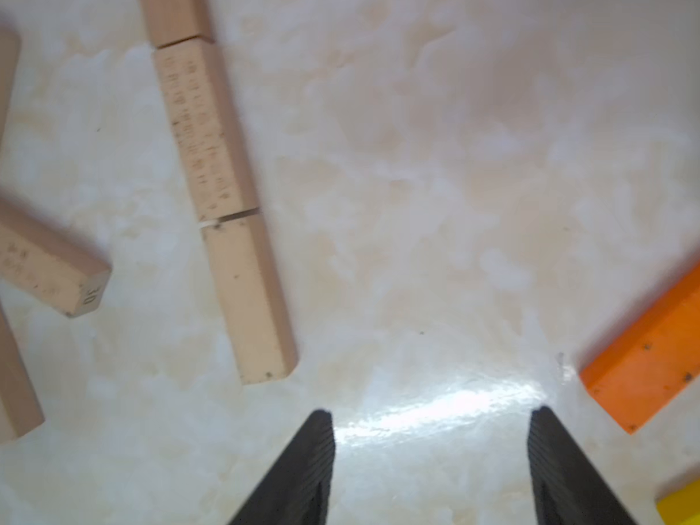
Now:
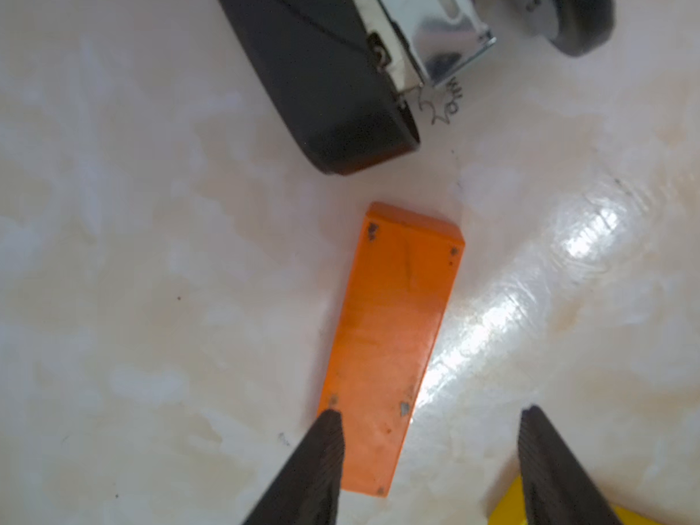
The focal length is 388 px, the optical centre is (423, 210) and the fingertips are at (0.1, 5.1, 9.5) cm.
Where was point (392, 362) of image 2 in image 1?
[698, 342]
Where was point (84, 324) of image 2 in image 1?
[500, 211]
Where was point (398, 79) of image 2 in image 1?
out of view
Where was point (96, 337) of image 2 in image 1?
[498, 222]
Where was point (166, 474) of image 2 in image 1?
[467, 336]
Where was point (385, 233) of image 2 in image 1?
out of view
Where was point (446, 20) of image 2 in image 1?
out of view
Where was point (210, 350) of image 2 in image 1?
[559, 270]
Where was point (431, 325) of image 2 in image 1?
out of view
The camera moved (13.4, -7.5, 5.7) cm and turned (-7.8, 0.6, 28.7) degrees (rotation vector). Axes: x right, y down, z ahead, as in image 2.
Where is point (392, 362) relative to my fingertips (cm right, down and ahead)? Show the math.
Same point in image 1: (698, 342)
Lens distortion: small
Corrected for the turn = (698, 342) rotated by (7.8, -0.6, -28.7) degrees = (705, 145)
Disparity in x = 705 - 392 = 313 px
Pixels from centre = 705 - 423 = 282 px
Depth = (focal length * move right - pixels from centre * move ahead) / disparity = (388 * 13.4 - 282 * 5.7) / 313 = (5199.2 - 1607.4) / 313 = 3591.8 / 313 = 11.5 cm
Right of the camera: about -0.9 cm
Down from the camera: about 4.2 cm
From the fingertips = (right, down, depth) - fingertips = (-0.9, 4.2, 11.5) - (0.1, 5.1, 9.5) = (-1.0, -0.9, 2.0) cm
Between the fingers? no
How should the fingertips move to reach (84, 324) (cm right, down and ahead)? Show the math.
Same point in image 1: (500, 211)
Lens distortion: small
Corrected for the turn = (500, 211) rotated by (7.8, -0.6, -28.7) degrees = (475, 123)
Disparity in x = 475 - 84 = 391 px
Pixels from centre = 475 - 423 = 52 px
Depth = (focal length * move right - pixels from centre * move ahead) / disparity = (388 * 13.4 - 52 * 5.7) / 391 = (5199.2 - 296.4) / 391 = 4902.8 / 391 = 12.5 cm
Right of the camera: about -11.0 cm
Down from the camera: about 3.4 cm
From the fingertips = (right, down, depth) - fingertips = (-11.0, 3.4, 12.5) - (0.1, 5.1, 9.5) = (-11.1, -1.7, 3.0) cm
Between the fingers? no
